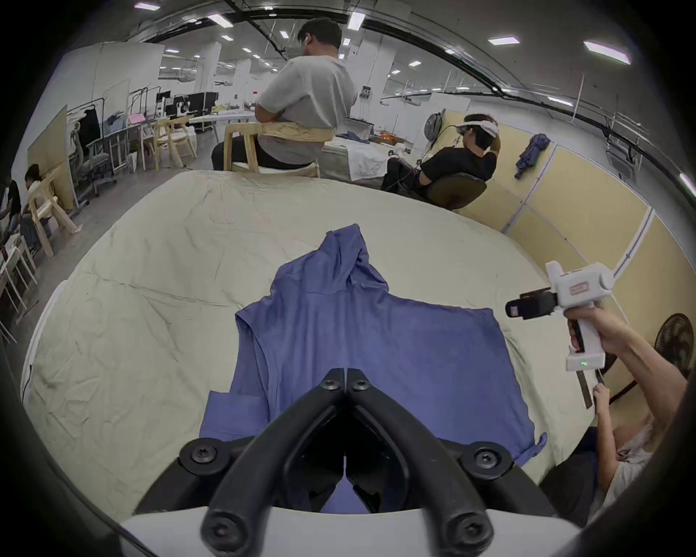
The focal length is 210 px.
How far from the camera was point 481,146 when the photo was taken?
92.1 centimetres

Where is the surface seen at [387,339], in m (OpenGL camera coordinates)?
(0.067, -0.103, -0.341)

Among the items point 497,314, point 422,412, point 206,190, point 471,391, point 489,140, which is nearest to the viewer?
point 422,412

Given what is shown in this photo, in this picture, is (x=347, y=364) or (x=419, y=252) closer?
(x=347, y=364)

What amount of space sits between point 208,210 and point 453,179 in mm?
1288

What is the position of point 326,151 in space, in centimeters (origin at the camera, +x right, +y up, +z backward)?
(-18.5, 108.8, -152.3)

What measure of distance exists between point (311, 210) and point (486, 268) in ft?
2.063

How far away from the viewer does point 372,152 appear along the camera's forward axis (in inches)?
65.75

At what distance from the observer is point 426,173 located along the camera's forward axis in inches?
46.03

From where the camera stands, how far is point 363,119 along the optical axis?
471.6 centimetres

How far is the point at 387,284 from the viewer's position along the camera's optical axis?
438 mm

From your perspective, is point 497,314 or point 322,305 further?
point 497,314

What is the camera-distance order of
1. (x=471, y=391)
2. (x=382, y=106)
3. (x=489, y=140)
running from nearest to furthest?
(x=471, y=391)
(x=489, y=140)
(x=382, y=106)

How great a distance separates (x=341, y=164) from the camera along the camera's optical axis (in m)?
1.620

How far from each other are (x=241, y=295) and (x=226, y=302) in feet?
0.094

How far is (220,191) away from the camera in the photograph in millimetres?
571

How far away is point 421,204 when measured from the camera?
903 millimetres

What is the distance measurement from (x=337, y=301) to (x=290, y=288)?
0.088m

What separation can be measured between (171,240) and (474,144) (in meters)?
1.506

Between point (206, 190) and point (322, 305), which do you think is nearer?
point (322, 305)

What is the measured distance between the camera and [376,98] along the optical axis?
4.341 metres

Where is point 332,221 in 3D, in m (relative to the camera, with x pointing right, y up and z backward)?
(-0.045, 0.164, -0.570)

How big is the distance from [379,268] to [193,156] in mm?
3386
